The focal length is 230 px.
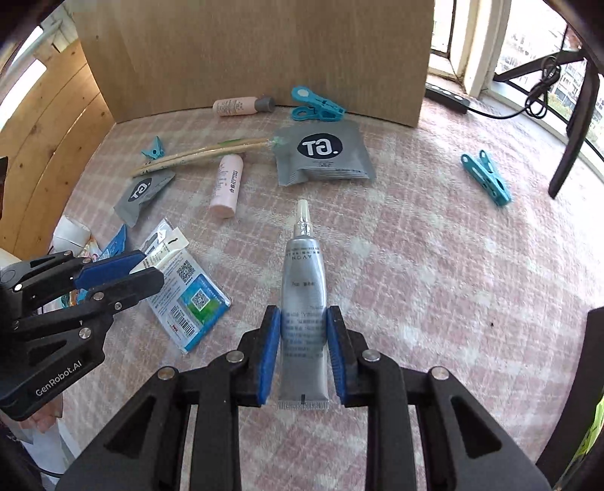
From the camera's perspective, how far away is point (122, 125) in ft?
1.010

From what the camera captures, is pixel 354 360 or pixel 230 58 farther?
pixel 230 58

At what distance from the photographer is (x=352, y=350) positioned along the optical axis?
83 mm

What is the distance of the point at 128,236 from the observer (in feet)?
0.633

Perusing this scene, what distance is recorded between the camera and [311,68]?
0.159 metres

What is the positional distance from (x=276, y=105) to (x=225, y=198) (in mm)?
131

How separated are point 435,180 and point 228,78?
23.1cm

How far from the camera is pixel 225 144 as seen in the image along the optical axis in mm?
177

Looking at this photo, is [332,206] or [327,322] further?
[332,206]

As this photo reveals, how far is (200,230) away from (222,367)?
132mm

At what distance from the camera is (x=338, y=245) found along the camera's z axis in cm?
15.1

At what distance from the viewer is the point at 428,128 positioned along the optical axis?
172mm

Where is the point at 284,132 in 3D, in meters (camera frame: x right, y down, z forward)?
(-0.016, -0.106, 0.187)

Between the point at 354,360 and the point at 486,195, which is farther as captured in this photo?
the point at 486,195

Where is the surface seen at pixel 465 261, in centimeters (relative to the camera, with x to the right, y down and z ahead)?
(11.1, 0.7, 13.1)

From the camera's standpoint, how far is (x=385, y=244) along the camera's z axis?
14.6cm

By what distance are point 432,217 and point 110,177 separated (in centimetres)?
40.2
